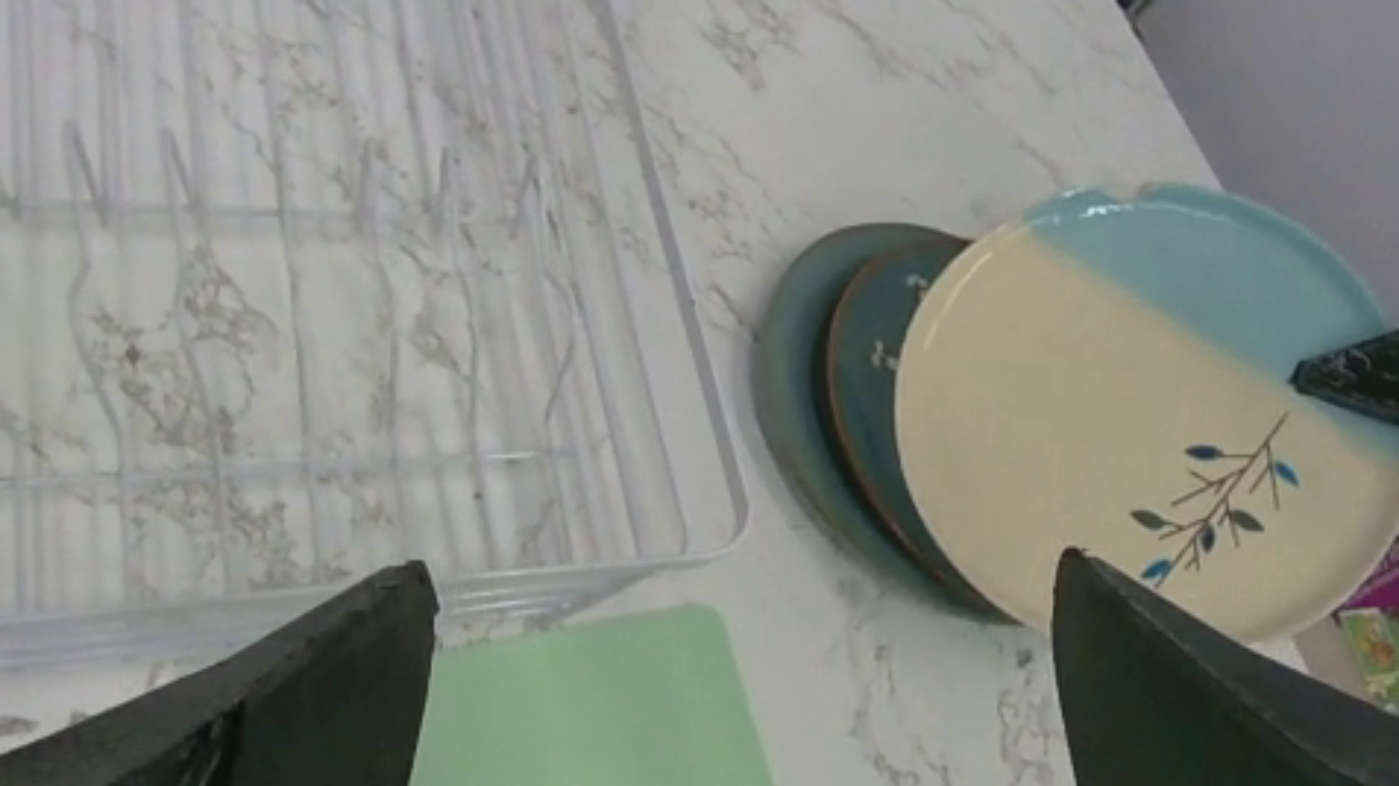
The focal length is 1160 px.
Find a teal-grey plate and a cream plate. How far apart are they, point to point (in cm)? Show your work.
Teal-grey plate: at (790, 338), depth ≈ 53.7 cm
Cream plate: at (1098, 400), depth ≈ 49.0 cm
Difference in the image plane ≈ 13.3 cm
Depth difference = 53.7 − 49.0 = 4.7 cm
Distance = √(difference in the image plane² + depth difference²) = √(13.3² + 4.7²) = 14.1 cm
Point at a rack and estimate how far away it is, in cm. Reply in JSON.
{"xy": [303, 265], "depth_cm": 46.9}
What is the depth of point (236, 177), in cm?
47.3
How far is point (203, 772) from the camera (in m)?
0.087
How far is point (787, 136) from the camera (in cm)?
63.3
